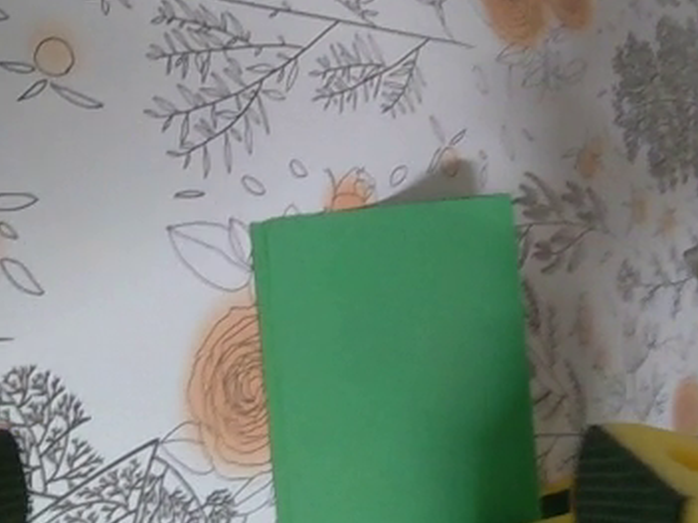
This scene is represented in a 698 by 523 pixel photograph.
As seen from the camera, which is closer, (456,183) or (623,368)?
(456,183)

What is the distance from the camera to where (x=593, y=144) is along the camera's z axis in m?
0.315

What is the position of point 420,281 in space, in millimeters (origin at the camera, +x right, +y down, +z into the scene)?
(20, 5, 223)

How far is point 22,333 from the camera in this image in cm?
14.6

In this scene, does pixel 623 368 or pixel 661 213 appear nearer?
pixel 623 368

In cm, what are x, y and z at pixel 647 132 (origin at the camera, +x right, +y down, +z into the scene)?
(13.2, -5.8, 35.1)

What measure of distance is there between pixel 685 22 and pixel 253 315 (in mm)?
305

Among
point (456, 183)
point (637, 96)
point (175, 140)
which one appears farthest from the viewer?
point (637, 96)

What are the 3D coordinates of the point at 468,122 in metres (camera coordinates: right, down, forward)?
(0.039, -0.045, 0.252)

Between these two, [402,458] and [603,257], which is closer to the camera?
[402,458]

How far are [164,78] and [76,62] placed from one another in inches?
0.84

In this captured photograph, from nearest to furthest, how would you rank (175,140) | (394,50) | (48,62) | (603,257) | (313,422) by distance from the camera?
(48,62) < (175,140) < (313,422) < (394,50) < (603,257)

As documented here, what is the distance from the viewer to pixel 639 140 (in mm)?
345

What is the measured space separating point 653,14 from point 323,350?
25.6 cm

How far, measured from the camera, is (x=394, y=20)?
8.92 inches

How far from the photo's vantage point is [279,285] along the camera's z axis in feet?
0.633

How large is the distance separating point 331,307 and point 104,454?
0.225 feet

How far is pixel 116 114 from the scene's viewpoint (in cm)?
16.0

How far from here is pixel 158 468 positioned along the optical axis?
0.555ft

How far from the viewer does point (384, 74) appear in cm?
22.3

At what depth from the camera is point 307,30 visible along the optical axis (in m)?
0.201

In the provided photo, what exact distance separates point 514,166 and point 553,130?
1.24 inches

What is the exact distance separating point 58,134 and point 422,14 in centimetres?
12.9
